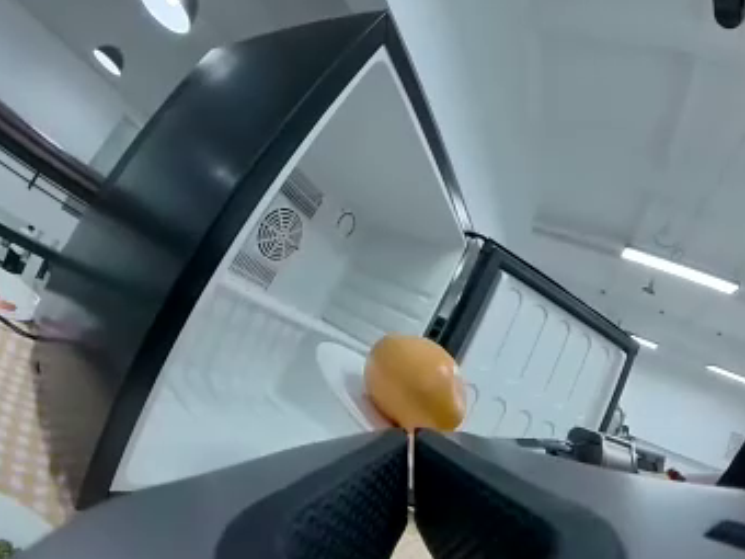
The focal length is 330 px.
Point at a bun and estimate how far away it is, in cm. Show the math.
Location: (417, 382)
Edges: (364, 382), (463, 382)
Size in the image = 463 − 364 = 99 px
True size ≈ 7.7 cm
Distance from the camera = focal length × true size ÷ size in the image = 330 × 7.7 ÷ 99 = 25.7 cm
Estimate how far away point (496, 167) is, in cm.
279.1
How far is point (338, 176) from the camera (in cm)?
52.1
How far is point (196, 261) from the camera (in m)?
0.198
